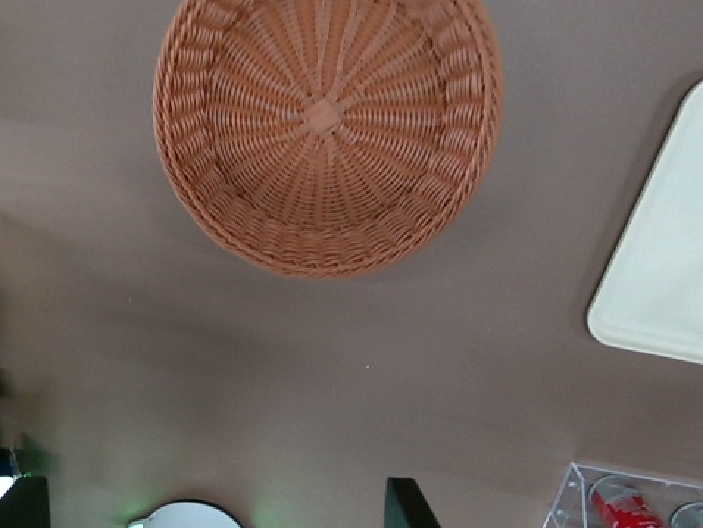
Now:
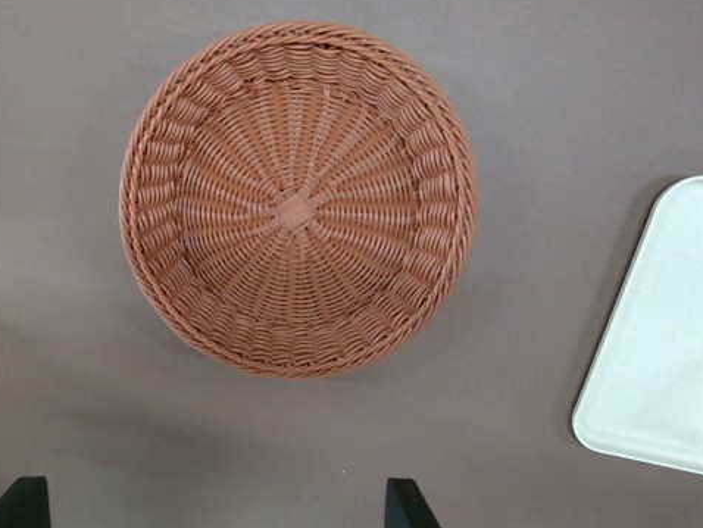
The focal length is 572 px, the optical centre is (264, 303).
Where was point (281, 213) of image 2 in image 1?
[309, 118]
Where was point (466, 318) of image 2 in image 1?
[489, 219]
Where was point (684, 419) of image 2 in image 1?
[696, 314]
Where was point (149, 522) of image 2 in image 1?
[188, 415]
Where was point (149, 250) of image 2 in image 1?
[183, 158]
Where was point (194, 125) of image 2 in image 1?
[223, 30]
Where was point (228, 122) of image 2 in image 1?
[256, 26]
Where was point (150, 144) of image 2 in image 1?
[181, 51]
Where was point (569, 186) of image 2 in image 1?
[598, 83]
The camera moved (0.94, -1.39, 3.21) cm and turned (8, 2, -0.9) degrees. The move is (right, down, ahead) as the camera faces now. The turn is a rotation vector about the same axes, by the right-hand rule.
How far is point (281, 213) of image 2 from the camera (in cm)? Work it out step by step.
Same point in image 1: (309, 118)
Lens distortion: small
Corrected for the turn = (309, 118) rotated by (-8, -2, 0.9) degrees = (290, 204)
Disparity in x = 290 − 281 = 9 px, too small to triangulate
Estimated depth ≈ 52.0 cm
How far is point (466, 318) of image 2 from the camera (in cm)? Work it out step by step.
Same point in image 1: (489, 219)
Lens distortion: small
Corrected for the turn = (489, 219) rotated by (-8, -2, 0.9) degrees = (465, 303)
Disparity in y = 303 − 318 = -15 px
Pixels from centre = 303 − 303 = 0 px
Depth = (focal length × move down − pixels from centre × move ahead) / disparity = (572 × (-1.39) − 0 × 3.21) / (-15) = (-795.08 − 0) / (-15) = -795.08 / (-15) = 53.0 cm
